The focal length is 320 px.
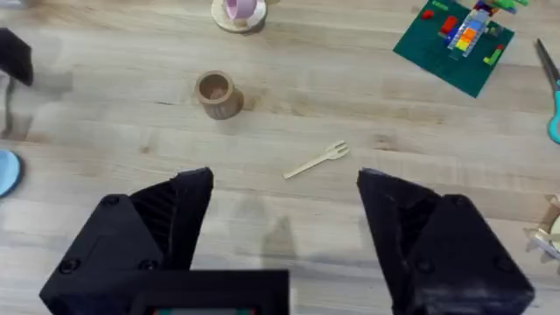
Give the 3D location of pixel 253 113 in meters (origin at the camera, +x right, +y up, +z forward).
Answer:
(-0.050, 0.066, 0.528)

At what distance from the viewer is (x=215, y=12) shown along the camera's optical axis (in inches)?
22.88

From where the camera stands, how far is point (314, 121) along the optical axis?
523 millimetres

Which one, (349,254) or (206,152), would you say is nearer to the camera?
(349,254)

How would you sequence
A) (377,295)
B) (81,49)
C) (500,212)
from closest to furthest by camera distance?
(377,295) < (500,212) < (81,49)

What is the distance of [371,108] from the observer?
1.736ft

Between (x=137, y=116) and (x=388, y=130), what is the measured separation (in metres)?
0.409

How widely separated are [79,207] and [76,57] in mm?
271

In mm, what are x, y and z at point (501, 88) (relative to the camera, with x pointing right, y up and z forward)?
(369, 109, 540)

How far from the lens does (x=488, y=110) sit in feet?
1.730

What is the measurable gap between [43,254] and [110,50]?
0.348 m

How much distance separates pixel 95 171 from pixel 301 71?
1.210ft

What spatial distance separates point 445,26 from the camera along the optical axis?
1.817 feet

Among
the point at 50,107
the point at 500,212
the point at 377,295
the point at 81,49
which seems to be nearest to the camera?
the point at 377,295

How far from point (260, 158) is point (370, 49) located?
278 mm

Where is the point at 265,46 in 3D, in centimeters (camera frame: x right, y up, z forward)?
(-3.2, 18.9, 56.8)

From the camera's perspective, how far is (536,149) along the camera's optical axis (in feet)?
1.660

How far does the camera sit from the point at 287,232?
0.467 metres

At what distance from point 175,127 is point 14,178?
0.814 feet

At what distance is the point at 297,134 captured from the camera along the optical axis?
0.515 metres

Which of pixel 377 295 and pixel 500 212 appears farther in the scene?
pixel 500 212

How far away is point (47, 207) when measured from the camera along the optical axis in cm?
48.1

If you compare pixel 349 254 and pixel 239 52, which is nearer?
pixel 349 254
